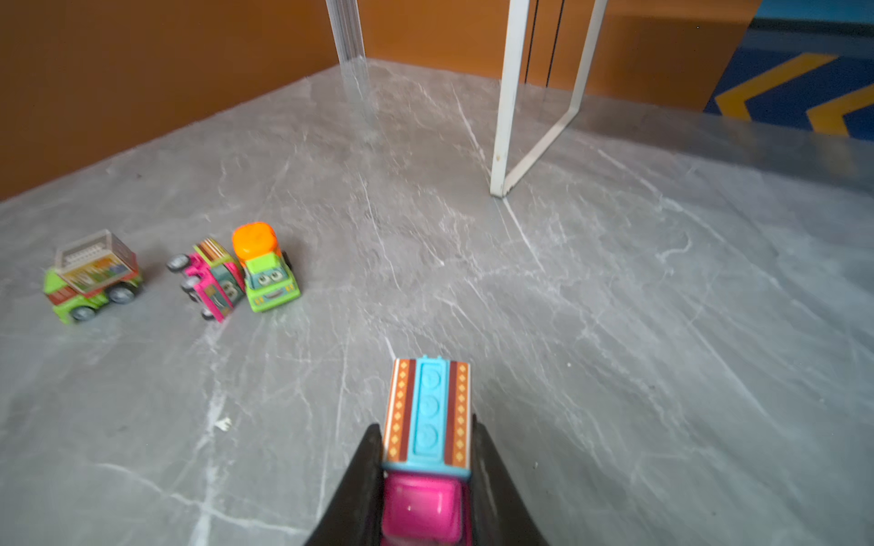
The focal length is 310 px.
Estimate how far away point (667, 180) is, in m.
0.274
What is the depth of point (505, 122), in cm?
22.5
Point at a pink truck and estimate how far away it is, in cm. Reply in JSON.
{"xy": [214, 285], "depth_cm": 18.9}
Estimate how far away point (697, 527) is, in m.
0.120
